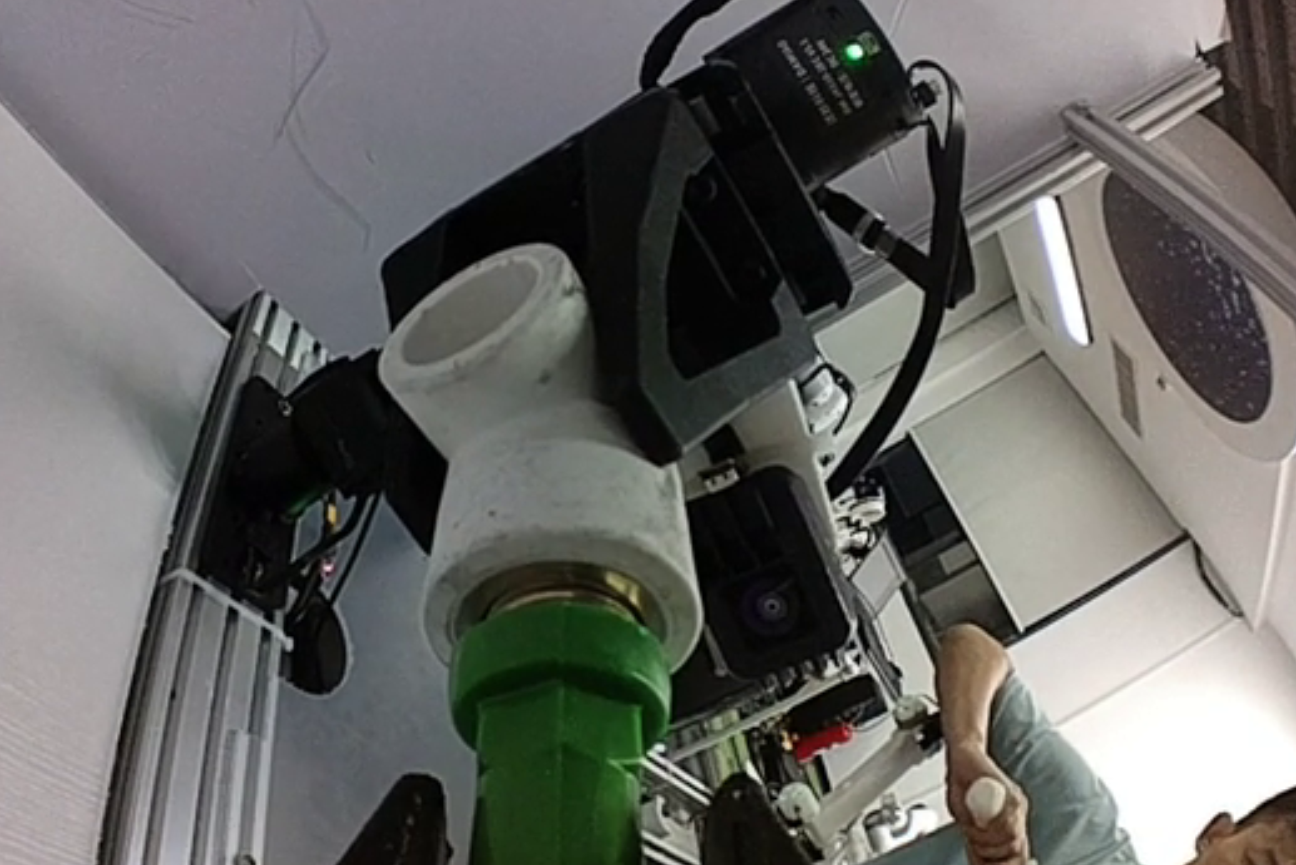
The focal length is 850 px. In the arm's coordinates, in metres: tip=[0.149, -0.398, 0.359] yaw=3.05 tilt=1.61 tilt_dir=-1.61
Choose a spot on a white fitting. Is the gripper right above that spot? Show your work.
White fitting: pixel (487, 367)
Where the gripper would land: (588, 802)
Error right in the picture ~ -0.039 m
Error up in the picture ~ 0.045 m
Picture right, in the arm's axes = (cos(yaw), sin(yaw)) = (cos(3.05), sin(3.05)) = (-0.996, 0.091)
Picture up, in the arm's axes = (-sin(yaw), cos(yaw)) = (-0.091, -0.996)
Move = error right * picture right + error up * picture up = -0.039 * (-0.996, 0.091) + 0.045 * (-0.091, -0.996) = (0.035, -0.048) m
New position = tip + move = (0.149, -0.398) + (0.035, -0.048) = (0.184, -0.446) m
Length of the move = sqrt(0.035**2 + (-0.048)**2) = 0.059 m
Lined up (within 0.02 m)? 0.059 >= 0.02, so no
